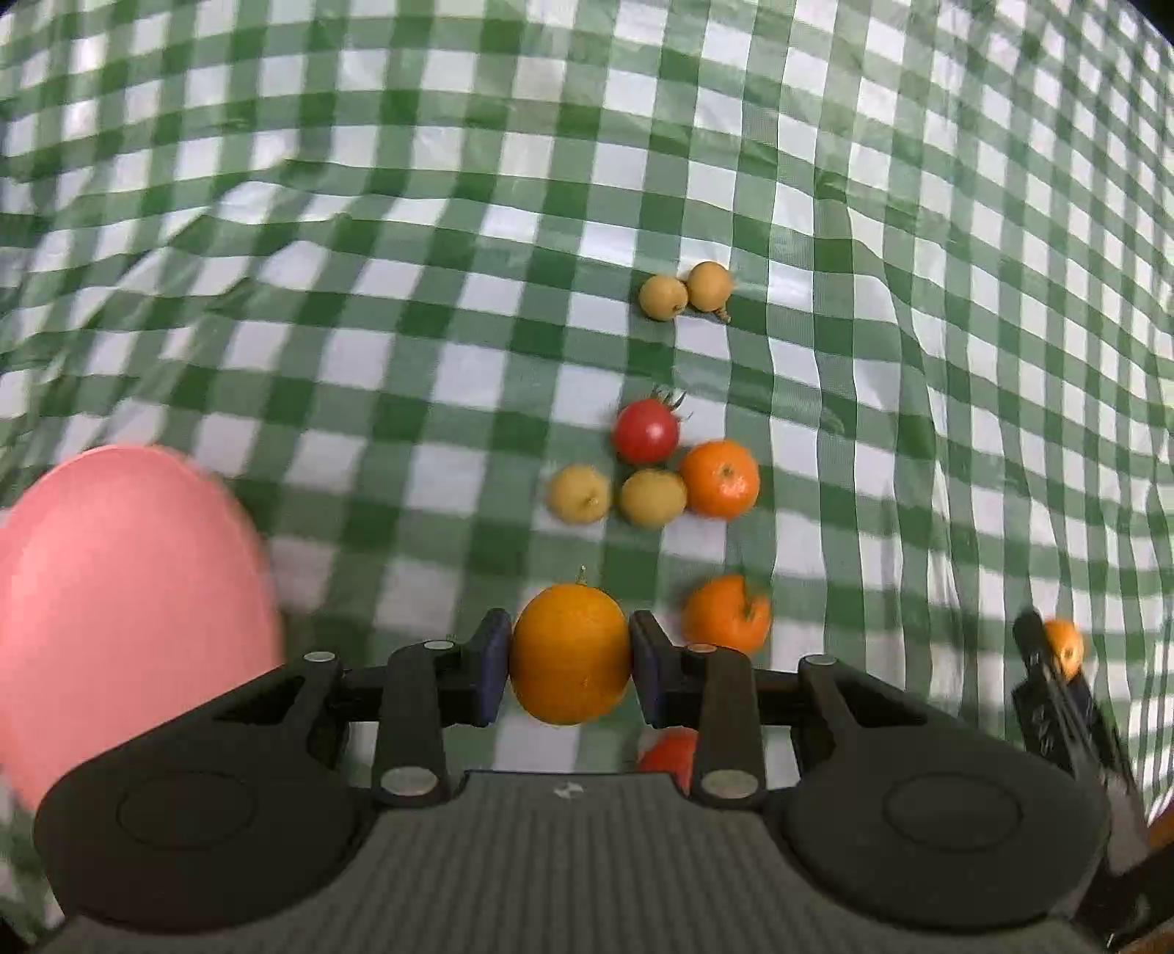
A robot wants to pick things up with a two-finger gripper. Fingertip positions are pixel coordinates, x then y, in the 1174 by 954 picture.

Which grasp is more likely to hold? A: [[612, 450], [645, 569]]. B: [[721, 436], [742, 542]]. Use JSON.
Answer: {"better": "B", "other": "blocked"}

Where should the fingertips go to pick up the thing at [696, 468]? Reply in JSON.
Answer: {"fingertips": [[690, 555], [738, 432]]}

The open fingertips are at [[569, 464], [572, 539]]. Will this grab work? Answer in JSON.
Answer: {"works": true}

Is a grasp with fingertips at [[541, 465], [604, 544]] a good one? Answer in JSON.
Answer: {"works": true}

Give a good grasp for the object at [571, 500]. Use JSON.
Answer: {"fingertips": [[578, 554], [588, 453]]}

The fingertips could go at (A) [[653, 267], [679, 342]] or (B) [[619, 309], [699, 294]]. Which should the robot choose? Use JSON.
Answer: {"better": "A", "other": "blocked"}

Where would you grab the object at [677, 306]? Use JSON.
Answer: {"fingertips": [[632, 271], [693, 336]]}

